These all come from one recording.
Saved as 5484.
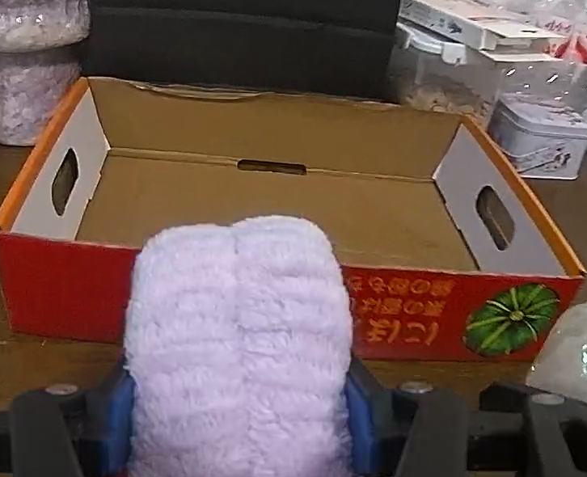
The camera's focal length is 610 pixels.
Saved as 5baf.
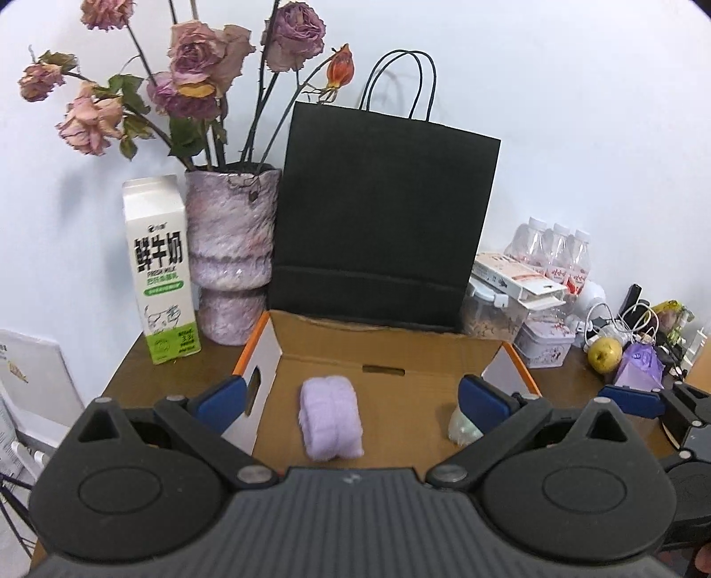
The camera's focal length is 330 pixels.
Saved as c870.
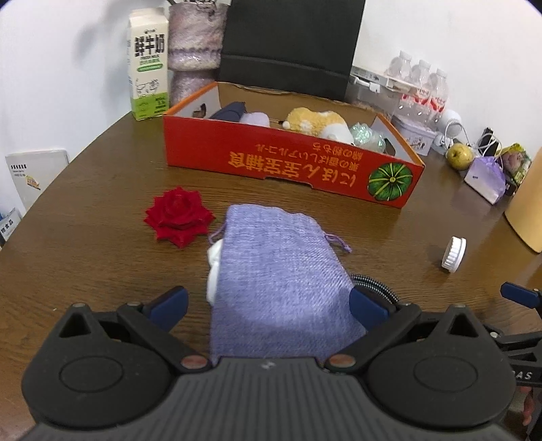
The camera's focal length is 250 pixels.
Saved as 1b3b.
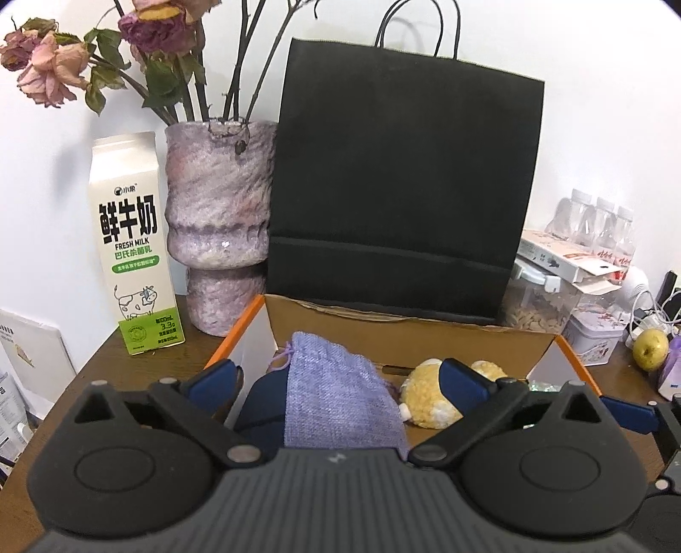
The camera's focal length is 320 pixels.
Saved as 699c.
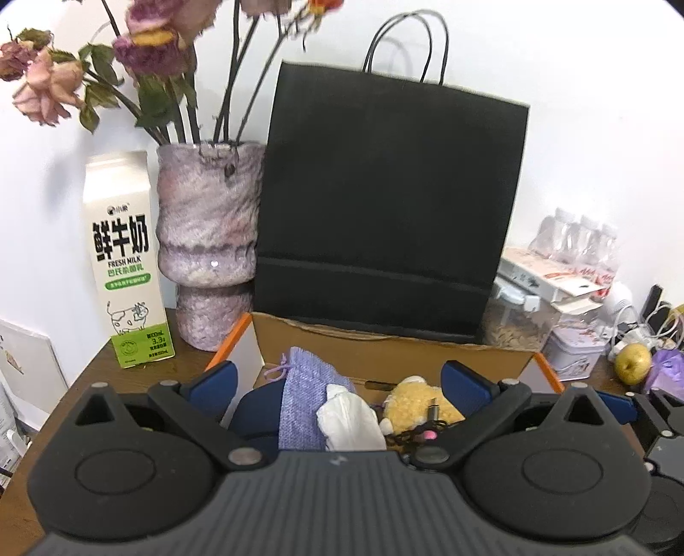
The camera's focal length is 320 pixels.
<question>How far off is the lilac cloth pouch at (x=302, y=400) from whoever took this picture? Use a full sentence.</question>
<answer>The image puts the lilac cloth pouch at (x=302, y=400) at a depth of 23.7 cm.</answer>
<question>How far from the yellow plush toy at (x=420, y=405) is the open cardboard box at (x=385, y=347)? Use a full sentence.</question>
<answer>The actual distance between the open cardboard box at (x=385, y=347) and the yellow plush toy at (x=420, y=405) is close to 7.9 cm.</answer>
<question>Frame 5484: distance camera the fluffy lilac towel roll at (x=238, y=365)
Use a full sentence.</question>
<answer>Relative to the camera, the fluffy lilac towel roll at (x=238, y=365) sits at a depth of 12.3 cm.</answer>
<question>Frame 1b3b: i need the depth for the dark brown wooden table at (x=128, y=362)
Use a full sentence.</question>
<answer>The z-distance from the camera to the dark brown wooden table at (x=128, y=362) is 28.9 cm.</answer>
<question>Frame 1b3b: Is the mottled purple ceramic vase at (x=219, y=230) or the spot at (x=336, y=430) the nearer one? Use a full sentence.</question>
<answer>Between the mottled purple ceramic vase at (x=219, y=230) and the spot at (x=336, y=430), the one that comes first in depth is the spot at (x=336, y=430).</answer>
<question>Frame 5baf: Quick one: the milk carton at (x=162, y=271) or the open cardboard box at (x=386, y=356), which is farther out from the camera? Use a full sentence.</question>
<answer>Measured from the camera, the farther of the open cardboard box at (x=386, y=356) and the milk carton at (x=162, y=271) is the open cardboard box.</answer>
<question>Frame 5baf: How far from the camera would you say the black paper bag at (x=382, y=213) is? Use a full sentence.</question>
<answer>The distance between the lens and the black paper bag at (x=382, y=213) is 38.6 cm.</answer>
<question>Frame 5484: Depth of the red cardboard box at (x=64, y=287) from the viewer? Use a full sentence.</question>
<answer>Relative to the camera, the red cardboard box at (x=64, y=287) sits at a depth of 29.3 cm.</answer>
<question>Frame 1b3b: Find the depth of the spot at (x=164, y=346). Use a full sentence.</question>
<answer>Measured from the camera, the spot at (x=164, y=346) is 32.1 cm away.</answer>
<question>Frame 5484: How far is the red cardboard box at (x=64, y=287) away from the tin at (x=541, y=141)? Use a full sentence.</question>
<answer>The direct distance between the red cardboard box at (x=64, y=287) and the tin at (x=541, y=141) works out to 47.3 cm.</answer>
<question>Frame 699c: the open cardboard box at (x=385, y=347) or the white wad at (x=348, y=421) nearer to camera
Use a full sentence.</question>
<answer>Weighing the open cardboard box at (x=385, y=347) against the white wad at (x=348, y=421) for camera distance, the nearer is the white wad.</answer>
